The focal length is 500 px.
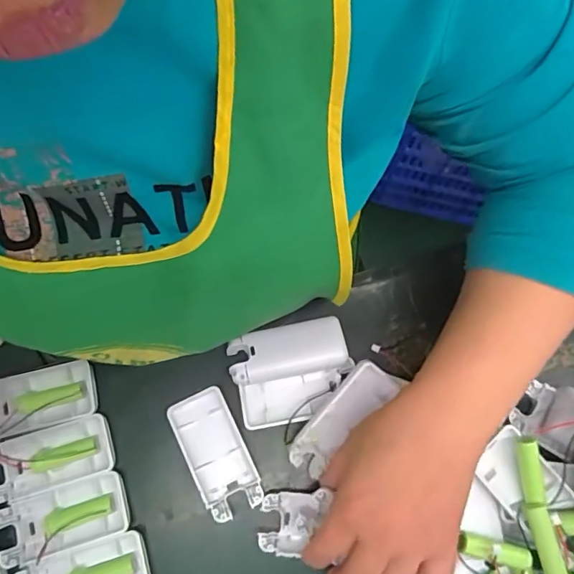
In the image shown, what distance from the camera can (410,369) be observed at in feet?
1.34

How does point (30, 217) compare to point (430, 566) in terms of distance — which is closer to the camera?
point (30, 217)

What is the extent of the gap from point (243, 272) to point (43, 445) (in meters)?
0.23

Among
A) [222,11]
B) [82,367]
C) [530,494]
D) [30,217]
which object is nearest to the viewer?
[222,11]

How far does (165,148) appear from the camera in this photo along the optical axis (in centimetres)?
23.6

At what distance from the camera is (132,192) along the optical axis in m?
0.26

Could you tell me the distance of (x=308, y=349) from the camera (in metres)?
0.40

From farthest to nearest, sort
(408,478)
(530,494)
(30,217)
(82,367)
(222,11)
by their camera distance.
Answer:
(82,367) > (530,494) > (408,478) > (30,217) > (222,11)

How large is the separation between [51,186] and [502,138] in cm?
25.6

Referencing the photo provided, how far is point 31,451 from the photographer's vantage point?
0.38 m

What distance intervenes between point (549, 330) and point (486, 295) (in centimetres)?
4.2

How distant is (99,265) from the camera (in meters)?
0.27

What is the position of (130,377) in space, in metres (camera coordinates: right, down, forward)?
(-0.130, 0.076, 0.414)

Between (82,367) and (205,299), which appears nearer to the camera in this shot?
(205,299)

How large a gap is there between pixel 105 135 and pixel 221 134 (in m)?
0.05

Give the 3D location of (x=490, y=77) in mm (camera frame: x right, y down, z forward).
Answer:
(104, -106, 252)

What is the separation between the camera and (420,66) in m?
0.24

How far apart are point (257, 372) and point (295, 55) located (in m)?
0.24

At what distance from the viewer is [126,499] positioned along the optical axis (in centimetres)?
38.2

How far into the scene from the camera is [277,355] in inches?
15.68

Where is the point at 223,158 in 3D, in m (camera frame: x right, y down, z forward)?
(-0.031, -0.062, 0.241)

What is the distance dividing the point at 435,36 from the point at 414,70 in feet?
0.06
